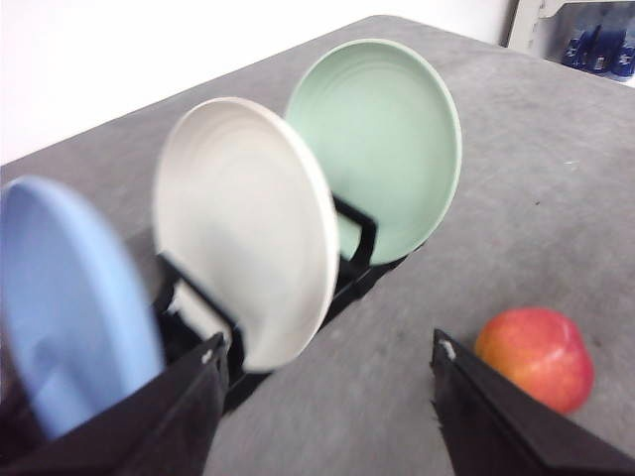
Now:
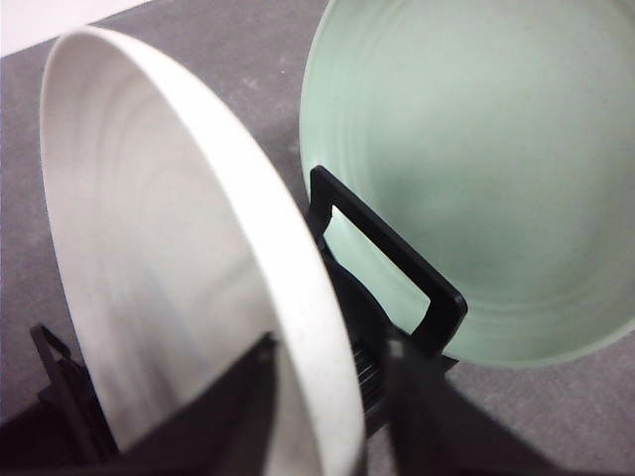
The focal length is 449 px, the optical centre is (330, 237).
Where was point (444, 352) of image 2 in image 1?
[371, 260]
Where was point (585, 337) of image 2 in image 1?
[430, 227]
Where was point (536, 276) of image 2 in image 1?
[409, 211]
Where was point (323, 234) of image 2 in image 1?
hidden
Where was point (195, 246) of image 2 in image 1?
[250, 193]
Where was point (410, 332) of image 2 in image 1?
[353, 256]
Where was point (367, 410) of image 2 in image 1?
[335, 293]
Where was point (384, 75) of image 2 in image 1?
[324, 127]
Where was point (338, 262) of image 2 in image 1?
hidden
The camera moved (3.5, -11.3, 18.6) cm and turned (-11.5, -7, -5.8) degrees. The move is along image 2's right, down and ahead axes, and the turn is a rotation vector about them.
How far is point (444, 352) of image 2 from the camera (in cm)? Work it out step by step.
Same point in image 1: (371, 260)
Lens distortion: small
Corrected for the turn = (371, 260) rotated by (11.5, 7, 5.8) degrees = (430, 176)
Shift in y = 176 - 352 = -176 px
Pixels from centre = 176 - 237 = -61 px
Depth = (focal length · move down - pixels from centre · move ahead) / shift = (449 · (-11.3) - (-61) · 18.6) / (-176) = (-5073.7 - (-1134.6)) / (-176) = -3939.1 / (-176) = 22.4 cm
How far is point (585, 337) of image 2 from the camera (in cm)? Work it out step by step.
Same point in image 1: (430, 227)
Lens distortion: small
Corrected for the turn = (430, 227) rotated by (11.5, 7, 5.8) degrees = (498, 147)
Shift in y = 147 - 337 = -190 px
Pixels from centre = 147 - 237 = -90 px
Depth = (focal length · move down - pixels from centre · move ahead) / shift = (449 · (-11.3) - (-90) · 18.6) / (-190) = (-5073.7 - (-1674)) / (-190) = -3399.7 / (-190) = 17.9 cm
